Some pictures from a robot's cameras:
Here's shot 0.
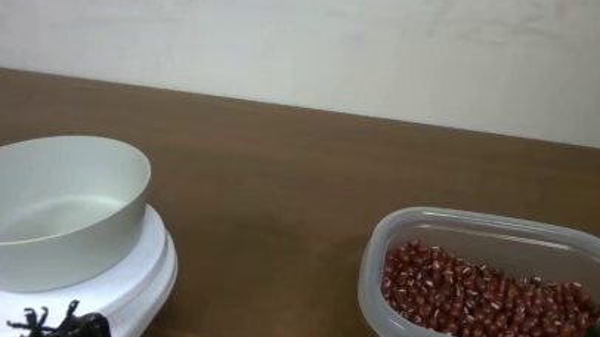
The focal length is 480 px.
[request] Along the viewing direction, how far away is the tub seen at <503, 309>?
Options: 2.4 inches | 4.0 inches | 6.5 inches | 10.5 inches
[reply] 10.5 inches
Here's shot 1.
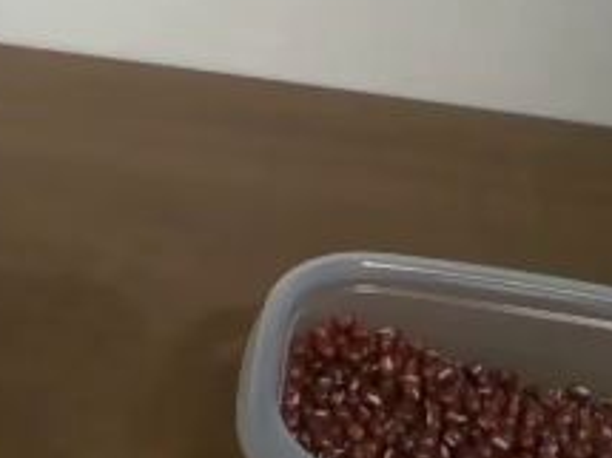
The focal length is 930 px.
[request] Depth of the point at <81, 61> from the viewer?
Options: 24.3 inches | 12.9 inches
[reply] 24.3 inches
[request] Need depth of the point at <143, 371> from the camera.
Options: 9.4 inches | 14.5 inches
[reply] 14.5 inches
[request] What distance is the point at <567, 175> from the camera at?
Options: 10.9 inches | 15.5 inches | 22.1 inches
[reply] 22.1 inches
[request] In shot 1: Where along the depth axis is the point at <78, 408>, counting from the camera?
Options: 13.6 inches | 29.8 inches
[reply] 13.6 inches
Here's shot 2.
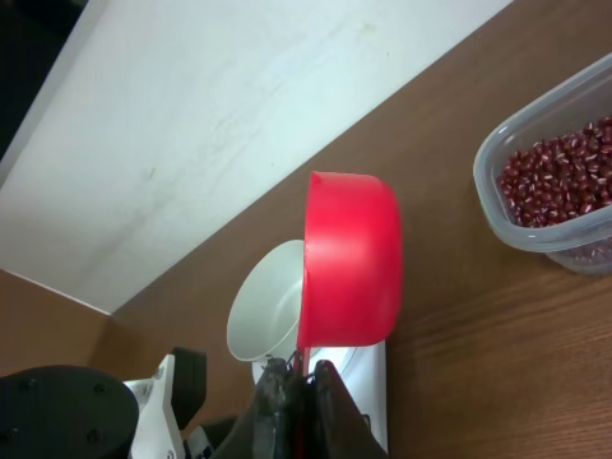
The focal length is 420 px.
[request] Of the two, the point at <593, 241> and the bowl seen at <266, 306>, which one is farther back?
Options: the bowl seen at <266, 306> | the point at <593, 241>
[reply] the bowl seen at <266, 306>
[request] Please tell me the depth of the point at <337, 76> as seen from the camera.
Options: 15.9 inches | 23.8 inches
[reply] 23.8 inches
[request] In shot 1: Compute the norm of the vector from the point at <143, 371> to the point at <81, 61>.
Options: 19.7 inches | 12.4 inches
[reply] 12.4 inches
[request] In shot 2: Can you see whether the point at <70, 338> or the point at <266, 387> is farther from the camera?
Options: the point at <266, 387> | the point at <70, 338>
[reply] the point at <70, 338>
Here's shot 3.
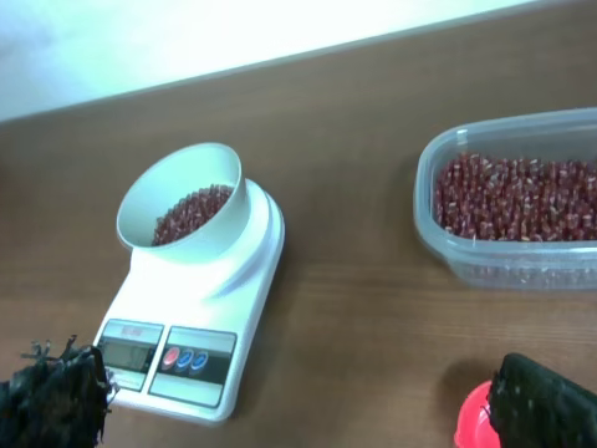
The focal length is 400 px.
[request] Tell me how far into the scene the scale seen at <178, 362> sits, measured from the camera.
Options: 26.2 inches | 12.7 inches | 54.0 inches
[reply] 12.7 inches
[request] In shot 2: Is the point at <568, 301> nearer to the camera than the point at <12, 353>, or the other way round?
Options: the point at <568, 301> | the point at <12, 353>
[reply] the point at <568, 301>
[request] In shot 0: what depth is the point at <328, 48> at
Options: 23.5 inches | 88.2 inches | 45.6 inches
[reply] 23.5 inches
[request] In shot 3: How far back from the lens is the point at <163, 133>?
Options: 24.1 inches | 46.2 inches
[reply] 24.1 inches
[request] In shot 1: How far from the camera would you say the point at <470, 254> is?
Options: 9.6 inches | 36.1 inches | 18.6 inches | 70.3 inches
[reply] 18.6 inches
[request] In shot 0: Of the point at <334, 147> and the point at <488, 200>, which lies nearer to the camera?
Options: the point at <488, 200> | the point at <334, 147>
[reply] the point at <488, 200>
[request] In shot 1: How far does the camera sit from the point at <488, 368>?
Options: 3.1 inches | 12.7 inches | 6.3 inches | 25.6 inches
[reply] 12.7 inches
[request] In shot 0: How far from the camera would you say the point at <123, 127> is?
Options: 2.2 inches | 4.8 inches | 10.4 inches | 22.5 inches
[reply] 22.5 inches
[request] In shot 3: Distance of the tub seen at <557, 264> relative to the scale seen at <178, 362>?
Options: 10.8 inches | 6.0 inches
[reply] 10.8 inches
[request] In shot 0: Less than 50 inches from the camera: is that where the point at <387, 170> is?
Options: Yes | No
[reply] Yes
